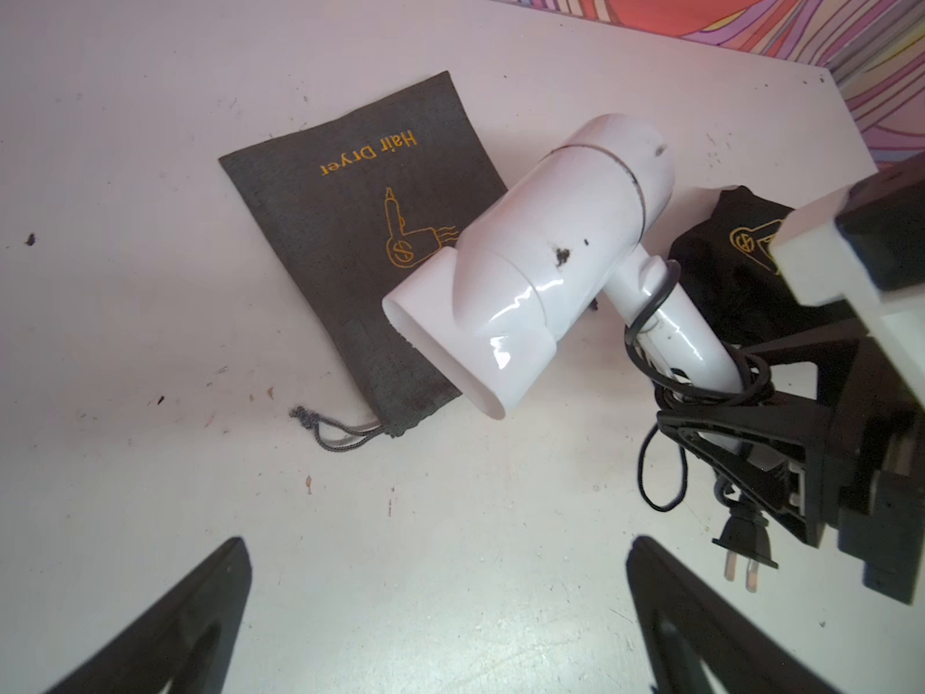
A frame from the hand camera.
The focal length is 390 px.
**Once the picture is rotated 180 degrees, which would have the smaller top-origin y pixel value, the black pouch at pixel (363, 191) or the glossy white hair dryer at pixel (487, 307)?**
the glossy white hair dryer

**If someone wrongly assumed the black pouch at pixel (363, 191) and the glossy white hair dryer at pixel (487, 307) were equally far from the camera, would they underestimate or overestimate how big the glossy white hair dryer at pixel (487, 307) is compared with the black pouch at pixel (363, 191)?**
overestimate

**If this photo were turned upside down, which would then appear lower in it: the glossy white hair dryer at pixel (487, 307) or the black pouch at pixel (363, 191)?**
the black pouch

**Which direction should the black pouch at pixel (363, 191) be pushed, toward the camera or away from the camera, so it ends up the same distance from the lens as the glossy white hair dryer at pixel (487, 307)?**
toward the camera

